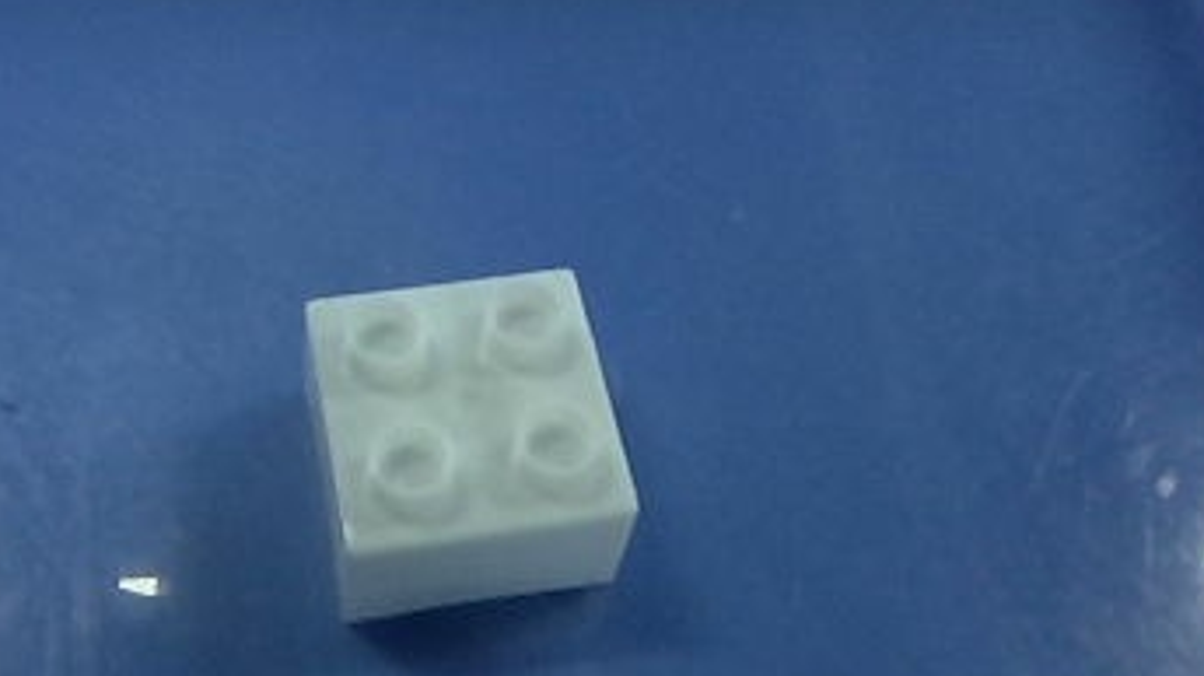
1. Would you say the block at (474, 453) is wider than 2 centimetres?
yes
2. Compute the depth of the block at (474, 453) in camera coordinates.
18 centimetres
